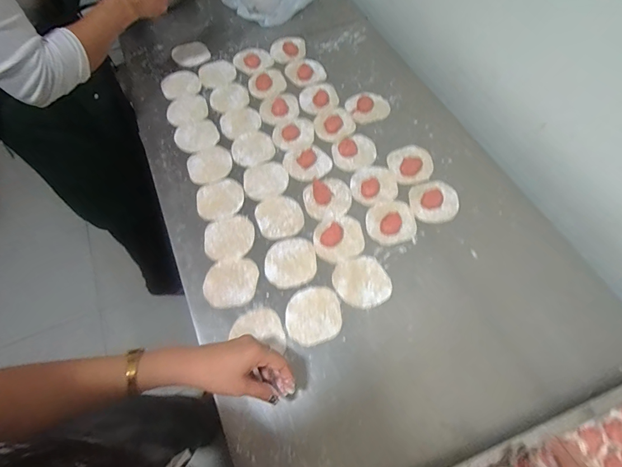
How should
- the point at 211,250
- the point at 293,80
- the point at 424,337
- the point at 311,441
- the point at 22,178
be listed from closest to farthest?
the point at 311,441 < the point at 424,337 < the point at 211,250 < the point at 293,80 < the point at 22,178

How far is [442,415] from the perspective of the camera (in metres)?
0.507

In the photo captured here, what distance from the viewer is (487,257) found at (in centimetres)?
61.1

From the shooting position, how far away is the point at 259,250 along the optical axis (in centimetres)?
61.0

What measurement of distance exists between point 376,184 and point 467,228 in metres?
0.169

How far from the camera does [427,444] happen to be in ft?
1.627

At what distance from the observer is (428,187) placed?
675 millimetres

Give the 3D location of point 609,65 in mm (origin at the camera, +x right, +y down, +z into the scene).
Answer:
(459, -261, 593)

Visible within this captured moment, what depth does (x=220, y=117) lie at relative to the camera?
2.455 ft

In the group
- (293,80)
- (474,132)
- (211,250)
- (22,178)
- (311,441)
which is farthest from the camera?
(22,178)

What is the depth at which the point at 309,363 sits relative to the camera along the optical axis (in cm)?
53.0

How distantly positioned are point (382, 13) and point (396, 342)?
30.76 inches

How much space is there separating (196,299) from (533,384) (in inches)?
19.48

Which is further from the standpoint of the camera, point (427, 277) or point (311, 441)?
point (427, 277)

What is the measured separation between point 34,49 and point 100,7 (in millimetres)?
168

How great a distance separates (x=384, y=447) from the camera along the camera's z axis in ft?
1.606

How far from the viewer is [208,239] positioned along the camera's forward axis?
0.616m

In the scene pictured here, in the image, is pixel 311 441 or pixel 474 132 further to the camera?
pixel 474 132

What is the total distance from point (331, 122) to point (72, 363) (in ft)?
1.956

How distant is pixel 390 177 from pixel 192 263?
0.391m

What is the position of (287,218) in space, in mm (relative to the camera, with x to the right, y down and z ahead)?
(-43, -28, 639)

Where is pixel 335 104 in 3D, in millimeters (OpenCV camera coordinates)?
(51, -277, 773)

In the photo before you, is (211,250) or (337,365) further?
(211,250)
